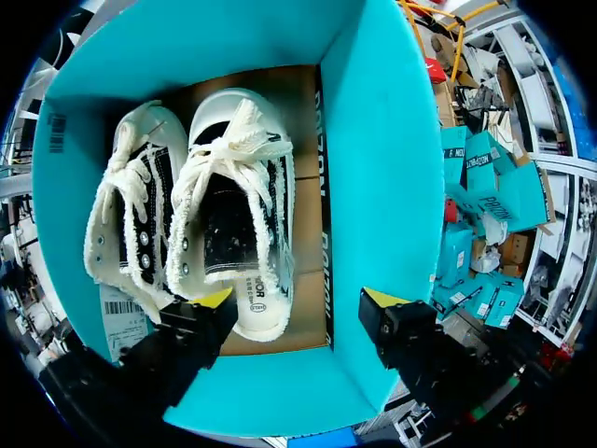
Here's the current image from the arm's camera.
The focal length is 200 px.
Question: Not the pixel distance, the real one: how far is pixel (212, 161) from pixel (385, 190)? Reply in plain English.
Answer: Roughly 4.4 in in a straight line.

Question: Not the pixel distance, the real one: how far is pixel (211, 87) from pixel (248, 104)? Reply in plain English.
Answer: Roughly 4.2 in in a straight line.

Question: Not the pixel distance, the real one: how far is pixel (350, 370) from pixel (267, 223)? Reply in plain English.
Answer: Roughly 8.0 in in a straight line.

